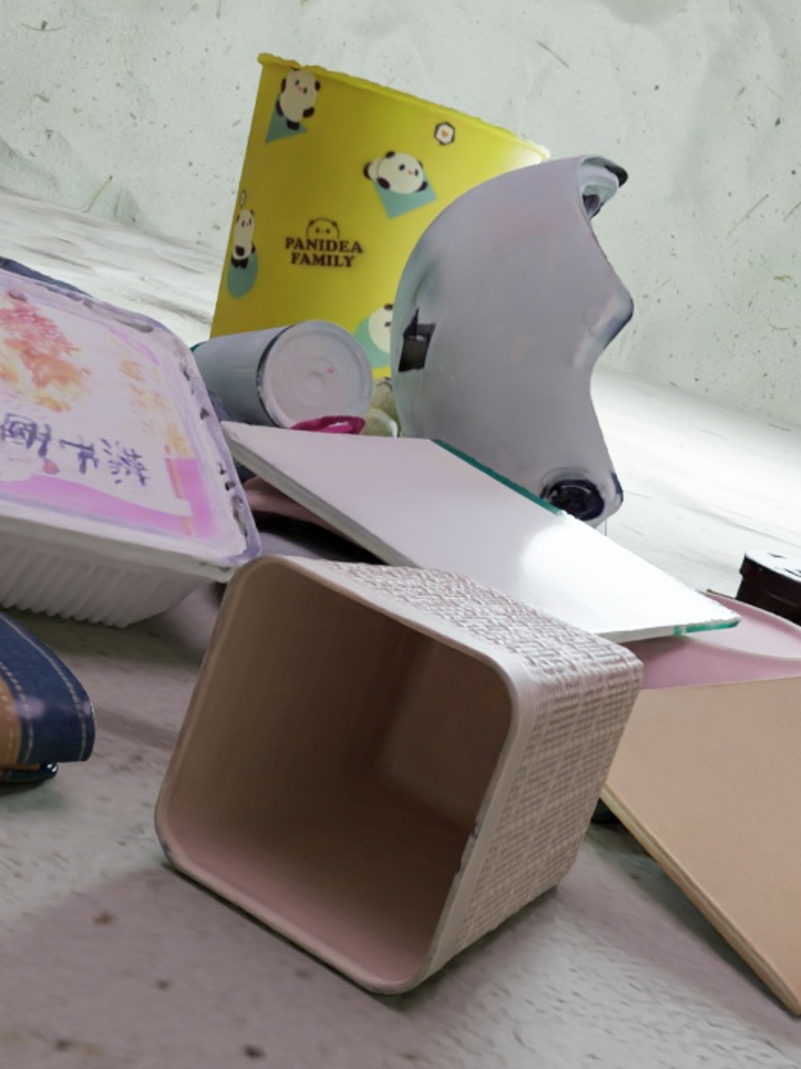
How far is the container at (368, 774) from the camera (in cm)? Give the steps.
Opposite edges: (189, 700), (581, 848)
Actual span: about 12.0 cm
Span in the image = sqrt((581 - 189)^2 + (848 - 700)^2) = 419 px
Focal length: about 1410 px
Depth = focal length * actual span / span in the image = 1410 * 12.0 / 419 = 40.4 cm
